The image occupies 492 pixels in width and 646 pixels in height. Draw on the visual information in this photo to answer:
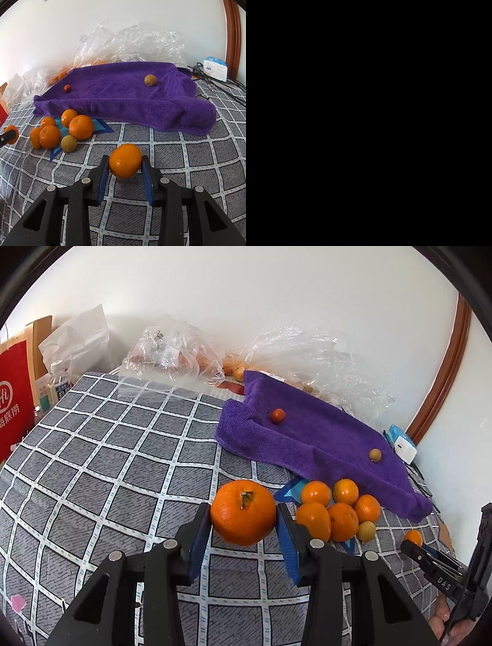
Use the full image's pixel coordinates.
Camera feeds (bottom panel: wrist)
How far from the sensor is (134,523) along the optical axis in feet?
0.393

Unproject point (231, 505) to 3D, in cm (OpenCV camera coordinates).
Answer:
(-0.6, 2.5, 10.3)

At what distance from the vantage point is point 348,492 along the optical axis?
0.192 metres

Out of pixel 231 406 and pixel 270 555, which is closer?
pixel 270 555

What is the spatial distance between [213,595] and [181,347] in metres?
0.356

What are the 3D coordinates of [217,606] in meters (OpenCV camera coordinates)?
(-0.017, 0.095, 0.095)

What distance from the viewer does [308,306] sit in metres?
0.342

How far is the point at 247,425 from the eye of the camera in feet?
0.639

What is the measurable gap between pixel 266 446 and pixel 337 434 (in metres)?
0.220

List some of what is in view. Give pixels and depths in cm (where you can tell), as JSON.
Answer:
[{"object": "bottle", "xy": [59, 382]}, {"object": "large orange", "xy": [243, 512], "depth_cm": 10.1}, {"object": "red paper bag", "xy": [14, 400]}]

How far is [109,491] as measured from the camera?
12.7 centimetres

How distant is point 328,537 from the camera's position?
14.7cm

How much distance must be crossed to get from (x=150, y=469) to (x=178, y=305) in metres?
0.457

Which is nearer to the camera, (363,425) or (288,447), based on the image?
(288,447)

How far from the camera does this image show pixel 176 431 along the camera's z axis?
0.207 metres

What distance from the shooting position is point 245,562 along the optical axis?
127mm

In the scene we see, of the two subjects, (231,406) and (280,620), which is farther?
(231,406)

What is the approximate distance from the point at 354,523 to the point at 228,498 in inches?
5.28
